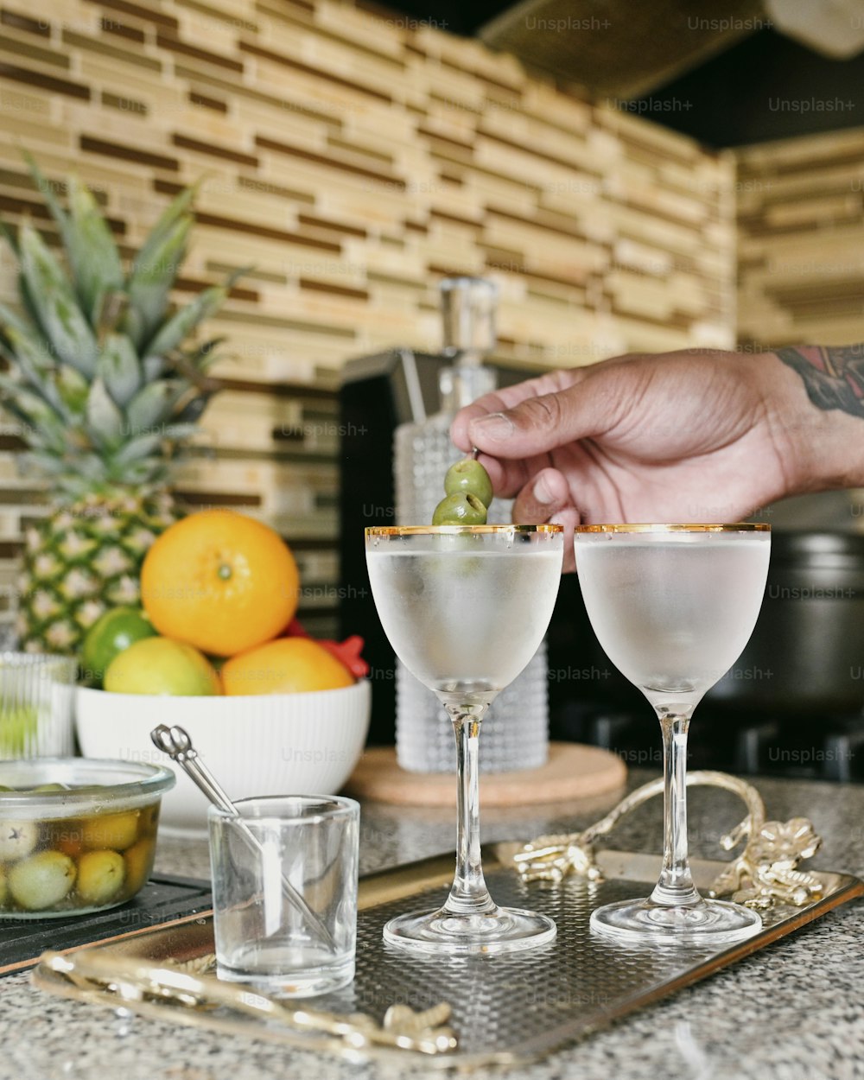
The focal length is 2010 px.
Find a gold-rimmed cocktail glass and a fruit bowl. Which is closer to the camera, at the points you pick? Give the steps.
Gold-rimmed cocktail glass: pixel (466, 668), depth ≈ 70.9 cm
Fruit bowl: pixel (233, 742), depth ≈ 91.6 cm
Compare the depths: 70.9 < 91.6
Closer to the camera: gold-rimmed cocktail glass
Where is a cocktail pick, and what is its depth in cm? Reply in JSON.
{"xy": [219, 799], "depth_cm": 71.3}
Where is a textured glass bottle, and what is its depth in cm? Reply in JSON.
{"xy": [416, 506], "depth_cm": 114.4}
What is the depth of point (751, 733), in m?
1.268
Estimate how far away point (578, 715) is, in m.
1.355
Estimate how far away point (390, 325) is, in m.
1.526
